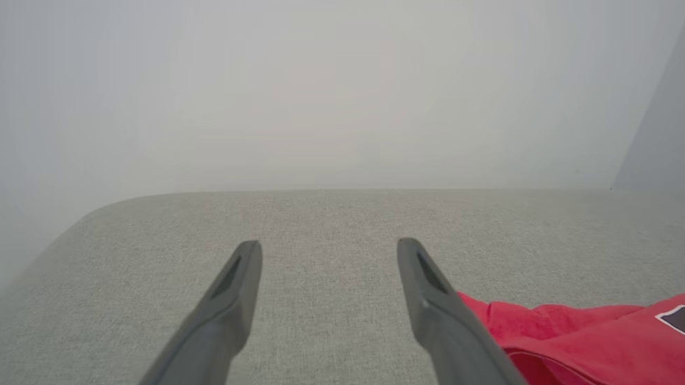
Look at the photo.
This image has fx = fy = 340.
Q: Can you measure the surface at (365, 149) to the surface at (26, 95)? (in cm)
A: The Euclidean distance from the surface at (365, 149) to the surface at (26, 95) measures 61.4 centimetres.
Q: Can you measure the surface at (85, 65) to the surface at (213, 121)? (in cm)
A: The Euclidean distance from the surface at (85, 65) to the surface at (213, 121) measures 22.5 centimetres.
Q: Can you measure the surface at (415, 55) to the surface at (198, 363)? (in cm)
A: The Euclidean distance from the surface at (415, 55) to the surface at (198, 363) measures 61.9 centimetres.
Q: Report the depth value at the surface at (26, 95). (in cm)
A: Looking through the camera, the surface at (26, 95) is about 56.8 centimetres away.
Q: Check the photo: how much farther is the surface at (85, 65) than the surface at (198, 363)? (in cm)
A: How much farther the surface at (85, 65) is than the surface at (198, 363) from the camera: 49.0 centimetres.
